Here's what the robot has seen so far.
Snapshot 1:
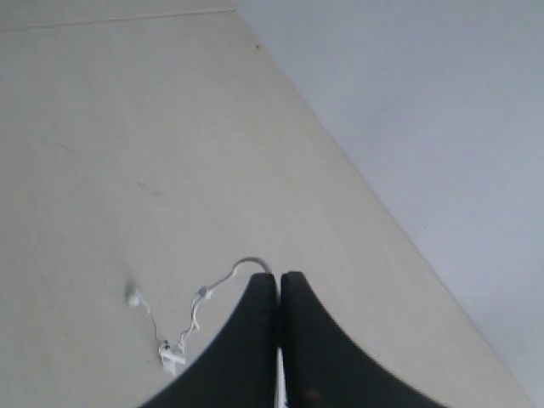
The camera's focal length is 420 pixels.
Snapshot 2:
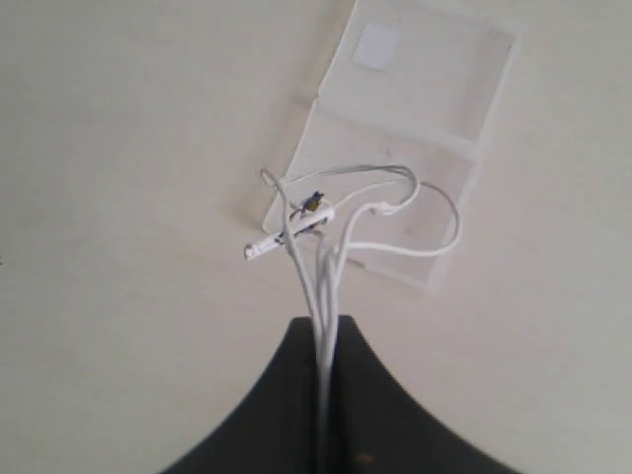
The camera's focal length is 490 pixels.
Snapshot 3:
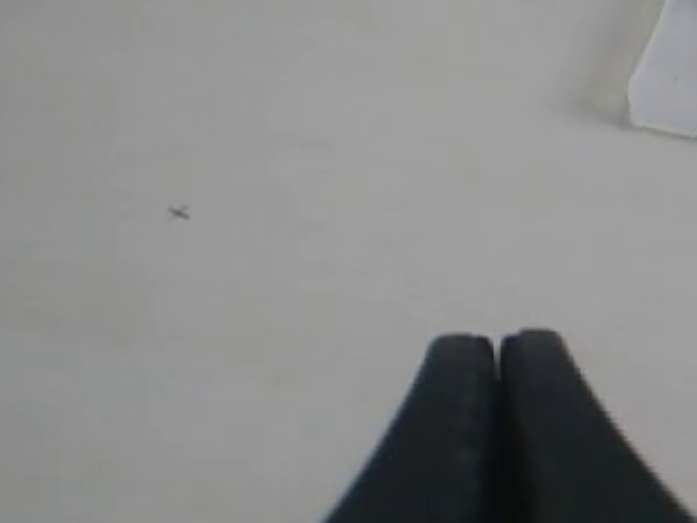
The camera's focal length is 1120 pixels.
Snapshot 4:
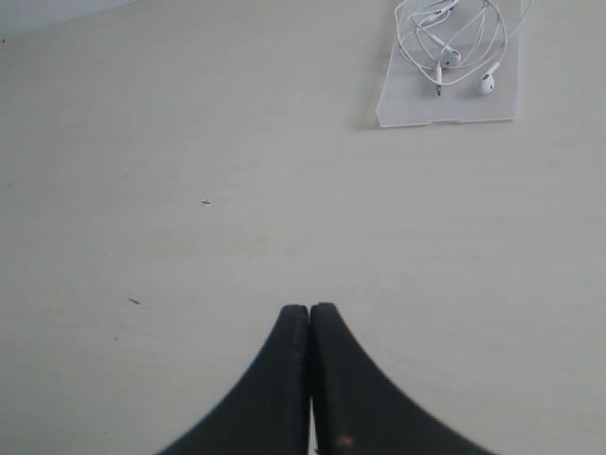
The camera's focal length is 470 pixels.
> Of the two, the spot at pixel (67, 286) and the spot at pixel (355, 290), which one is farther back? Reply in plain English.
The spot at pixel (67, 286) is the farther one.
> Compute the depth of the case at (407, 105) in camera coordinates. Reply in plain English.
Roughly 41.1 cm from the viewpoint.
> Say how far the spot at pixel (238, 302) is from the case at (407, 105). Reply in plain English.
The distance is about 22.2 cm.
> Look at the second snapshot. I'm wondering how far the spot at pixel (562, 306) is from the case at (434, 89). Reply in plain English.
It's about 15.7 cm.
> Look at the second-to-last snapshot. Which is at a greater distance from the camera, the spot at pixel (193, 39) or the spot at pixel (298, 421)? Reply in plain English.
It's the spot at pixel (193, 39).
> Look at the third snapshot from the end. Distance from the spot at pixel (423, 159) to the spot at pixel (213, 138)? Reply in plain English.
Looks like 14.0 cm.
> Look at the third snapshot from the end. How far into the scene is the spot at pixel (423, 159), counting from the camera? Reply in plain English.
Close to 31.4 cm.
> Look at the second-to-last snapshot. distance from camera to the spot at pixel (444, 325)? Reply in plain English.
38.8 cm from the camera.
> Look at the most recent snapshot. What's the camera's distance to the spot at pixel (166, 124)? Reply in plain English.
Depth: 52.8 cm.
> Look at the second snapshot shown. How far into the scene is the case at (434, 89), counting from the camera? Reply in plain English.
32.3 cm, roughly.
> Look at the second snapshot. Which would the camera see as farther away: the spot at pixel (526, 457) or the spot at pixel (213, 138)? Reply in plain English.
It would be the spot at pixel (213, 138).
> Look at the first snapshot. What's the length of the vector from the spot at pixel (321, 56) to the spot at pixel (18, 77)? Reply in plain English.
Roughly 48.5 cm in a straight line.
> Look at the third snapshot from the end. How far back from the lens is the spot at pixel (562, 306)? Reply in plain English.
The spot at pixel (562, 306) sits about 29.2 cm away.
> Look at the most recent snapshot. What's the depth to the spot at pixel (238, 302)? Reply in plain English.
36.6 cm, roughly.
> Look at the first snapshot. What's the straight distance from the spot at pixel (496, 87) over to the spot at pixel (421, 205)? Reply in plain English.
Close to 20.9 cm.
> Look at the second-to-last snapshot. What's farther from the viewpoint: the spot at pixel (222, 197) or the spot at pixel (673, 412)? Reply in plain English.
The spot at pixel (222, 197) is more distant.
